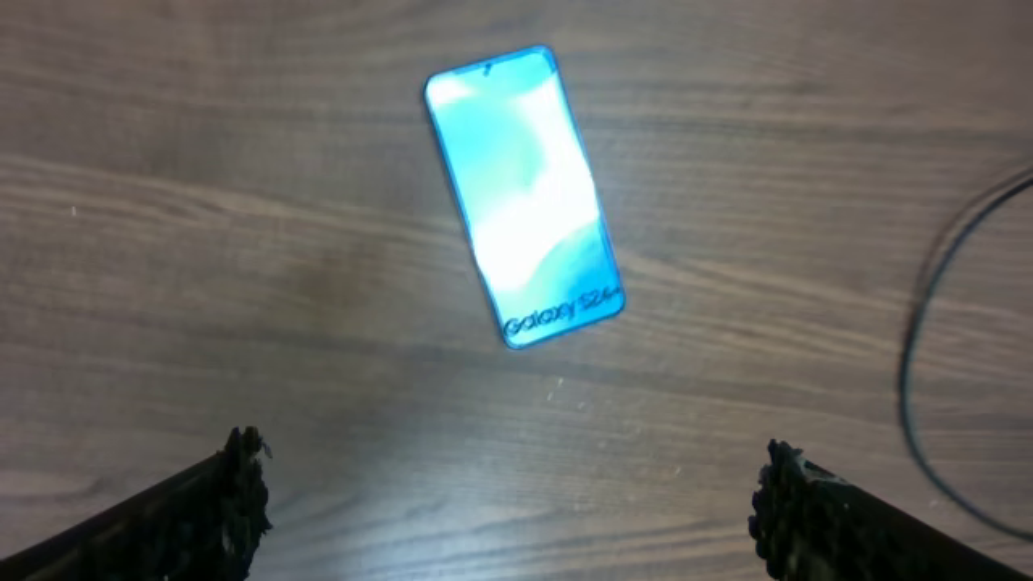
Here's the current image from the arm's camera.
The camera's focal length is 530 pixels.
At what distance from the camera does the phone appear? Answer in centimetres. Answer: 28.6
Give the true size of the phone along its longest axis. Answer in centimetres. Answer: 15.5
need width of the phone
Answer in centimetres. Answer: 7.6
